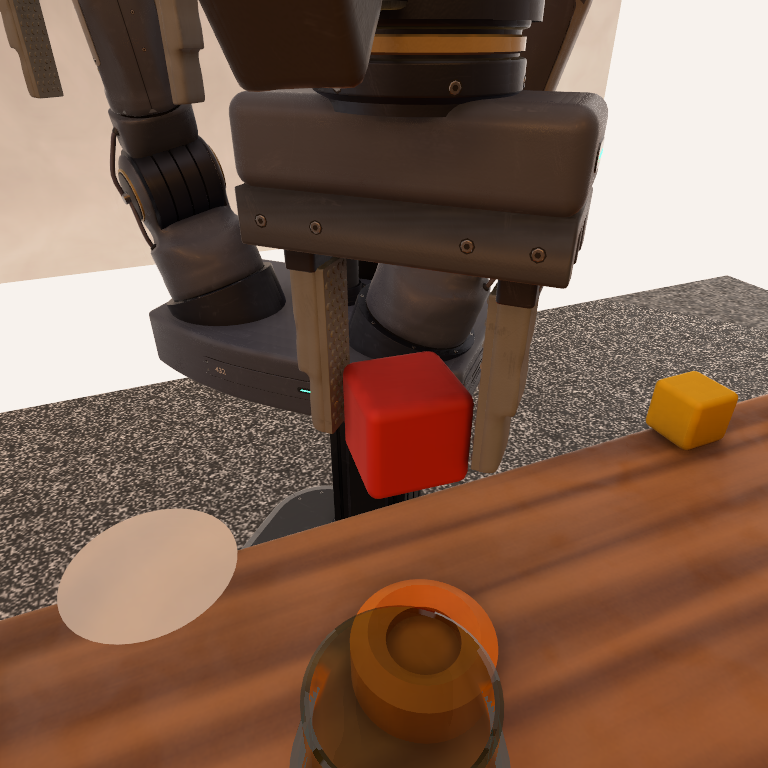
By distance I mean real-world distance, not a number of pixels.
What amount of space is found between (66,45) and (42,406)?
192.9 centimetres

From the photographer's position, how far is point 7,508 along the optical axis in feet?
5.444

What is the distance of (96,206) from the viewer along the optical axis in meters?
3.213

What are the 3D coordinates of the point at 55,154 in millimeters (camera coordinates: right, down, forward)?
(-1750, -1223, 3023)

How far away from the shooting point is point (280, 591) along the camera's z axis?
0.322 metres

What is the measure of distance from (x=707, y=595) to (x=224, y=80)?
353.8 cm

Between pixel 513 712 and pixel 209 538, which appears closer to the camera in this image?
pixel 513 712

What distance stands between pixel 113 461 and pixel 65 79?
2.211 meters

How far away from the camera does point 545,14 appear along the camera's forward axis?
42.1 cm

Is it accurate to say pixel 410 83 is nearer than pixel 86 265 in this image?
Yes

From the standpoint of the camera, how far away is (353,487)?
116.9 centimetres

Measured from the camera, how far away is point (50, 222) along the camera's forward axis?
3.163 meters

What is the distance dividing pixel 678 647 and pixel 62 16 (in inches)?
140.94

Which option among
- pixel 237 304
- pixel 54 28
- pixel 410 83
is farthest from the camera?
pixel 54 28

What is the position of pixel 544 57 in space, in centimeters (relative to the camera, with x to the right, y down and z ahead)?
(12.6, -25.6, 44.4)

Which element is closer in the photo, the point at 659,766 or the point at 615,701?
the point at 659,766

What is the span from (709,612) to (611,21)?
4.639 meters

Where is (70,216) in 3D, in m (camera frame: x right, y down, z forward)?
(-1.761, -0.941, 3.187)

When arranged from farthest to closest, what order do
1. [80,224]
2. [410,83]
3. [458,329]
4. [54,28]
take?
[80,224], [54,28], [458,329], [410,83]

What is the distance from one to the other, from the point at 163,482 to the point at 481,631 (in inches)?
65.74

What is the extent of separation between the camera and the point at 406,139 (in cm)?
15.9

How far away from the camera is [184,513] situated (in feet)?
1.231

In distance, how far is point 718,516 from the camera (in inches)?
14.67
